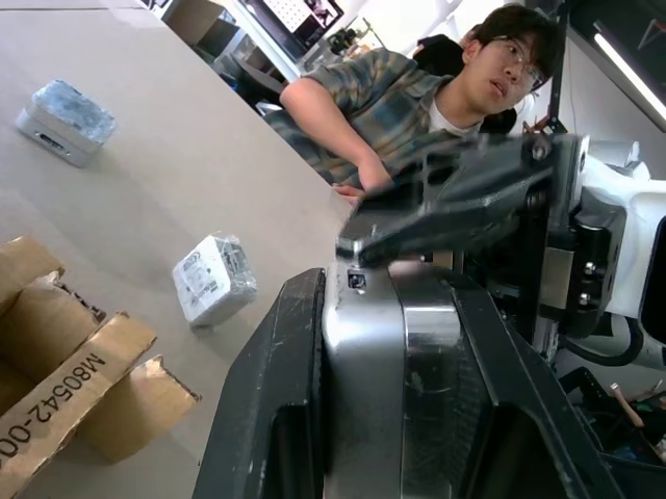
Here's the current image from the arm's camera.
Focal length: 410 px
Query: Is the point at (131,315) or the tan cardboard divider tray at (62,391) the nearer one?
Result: tan cardboard divider tray at (62,391)
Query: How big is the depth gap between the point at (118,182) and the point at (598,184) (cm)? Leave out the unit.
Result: 13.0
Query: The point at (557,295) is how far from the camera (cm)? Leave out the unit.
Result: 11.6
